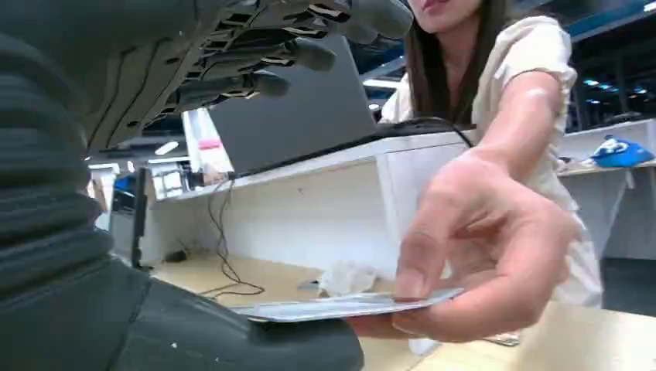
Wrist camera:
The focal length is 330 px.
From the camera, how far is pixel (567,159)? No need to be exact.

around 2.24 m

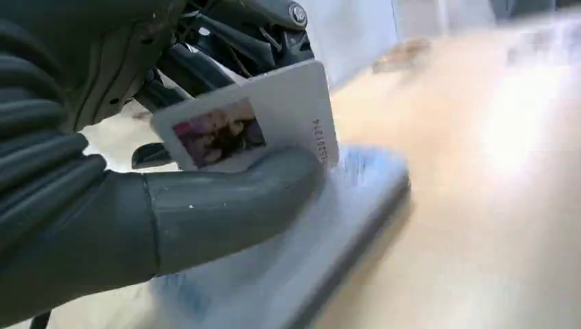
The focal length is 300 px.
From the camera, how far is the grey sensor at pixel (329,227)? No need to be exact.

around 0.12 m

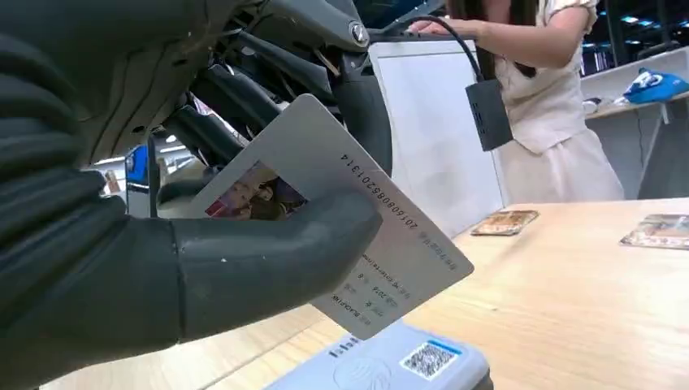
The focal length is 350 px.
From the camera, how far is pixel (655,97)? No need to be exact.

around 1.87 m

